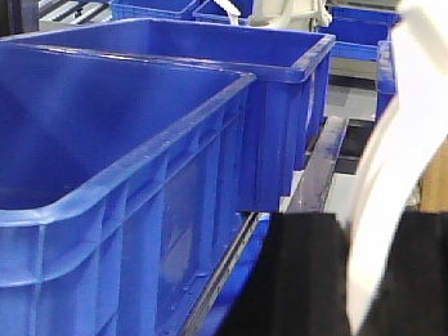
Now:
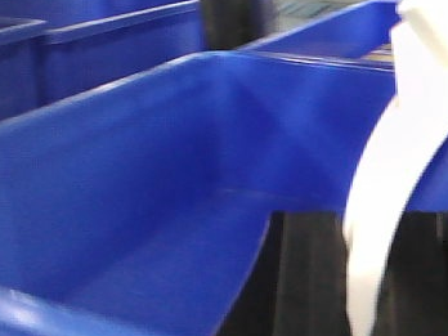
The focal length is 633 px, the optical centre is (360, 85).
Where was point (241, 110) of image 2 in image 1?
out of view
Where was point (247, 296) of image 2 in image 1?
on the gripper
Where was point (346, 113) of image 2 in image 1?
[105, 103]
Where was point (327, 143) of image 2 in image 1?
[83, 134]
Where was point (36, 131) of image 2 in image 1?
out of view
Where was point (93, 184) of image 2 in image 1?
out of view
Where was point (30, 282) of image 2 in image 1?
out of view
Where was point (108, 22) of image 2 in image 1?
out of view
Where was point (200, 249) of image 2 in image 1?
out of view
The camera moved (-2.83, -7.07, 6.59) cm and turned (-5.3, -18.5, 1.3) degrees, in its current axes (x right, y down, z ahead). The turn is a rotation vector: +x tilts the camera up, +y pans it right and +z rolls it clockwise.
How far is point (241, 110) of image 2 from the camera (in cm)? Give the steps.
In image 1: out of view, so can't triangulate
Depth by eye ~ 68.5 cm
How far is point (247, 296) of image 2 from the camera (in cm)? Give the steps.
In image 1: it moves with the camera, so can't triangulate
Depth by eye ~ 8.8 cm
